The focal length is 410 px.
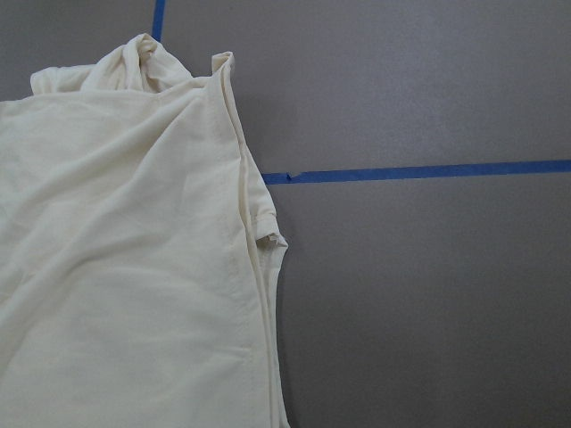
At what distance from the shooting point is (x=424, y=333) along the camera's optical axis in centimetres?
28.9

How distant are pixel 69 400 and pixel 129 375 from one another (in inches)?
1.82

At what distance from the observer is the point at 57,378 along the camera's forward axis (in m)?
0.30

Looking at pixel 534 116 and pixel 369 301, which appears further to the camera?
pixel 534 116

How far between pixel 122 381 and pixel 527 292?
29.5 centimetres

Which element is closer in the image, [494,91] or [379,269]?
[379,269]

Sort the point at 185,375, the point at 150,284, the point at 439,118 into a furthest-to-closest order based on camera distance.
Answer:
the point at 439,118 > the point at 150,284 > the point at 185,375

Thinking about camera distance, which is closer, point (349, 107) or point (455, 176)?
point (455, 176)

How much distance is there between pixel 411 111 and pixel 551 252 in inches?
5.99

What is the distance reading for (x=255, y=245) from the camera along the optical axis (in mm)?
318

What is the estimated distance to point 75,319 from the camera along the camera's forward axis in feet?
1.03

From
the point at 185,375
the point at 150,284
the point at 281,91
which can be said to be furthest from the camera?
the point at 281,91

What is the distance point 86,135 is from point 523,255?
0.36 m

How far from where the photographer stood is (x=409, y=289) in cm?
30.0

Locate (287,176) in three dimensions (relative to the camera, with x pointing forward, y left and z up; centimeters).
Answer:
(33.9, -0.1, 2.9)

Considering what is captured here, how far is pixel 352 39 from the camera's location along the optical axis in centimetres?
37.8

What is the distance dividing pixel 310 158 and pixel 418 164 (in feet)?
0.28

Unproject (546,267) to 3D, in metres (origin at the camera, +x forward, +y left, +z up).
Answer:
(0.295, -0.186, -0.039)

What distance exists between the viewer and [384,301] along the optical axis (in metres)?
0.30

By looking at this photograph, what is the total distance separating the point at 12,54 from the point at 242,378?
0.39 m

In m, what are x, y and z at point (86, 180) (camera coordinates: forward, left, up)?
(0.342, 0.165, 0.027)

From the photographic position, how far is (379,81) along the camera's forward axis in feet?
1.18

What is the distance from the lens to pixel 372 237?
0.32m
